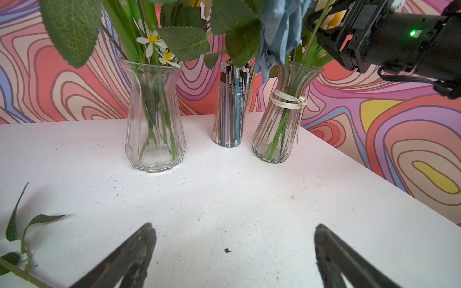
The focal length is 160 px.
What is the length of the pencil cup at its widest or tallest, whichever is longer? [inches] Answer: 5.7 inches.
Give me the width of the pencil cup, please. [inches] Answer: 2.9 inches.
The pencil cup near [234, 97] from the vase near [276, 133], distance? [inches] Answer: 4.8 inches.
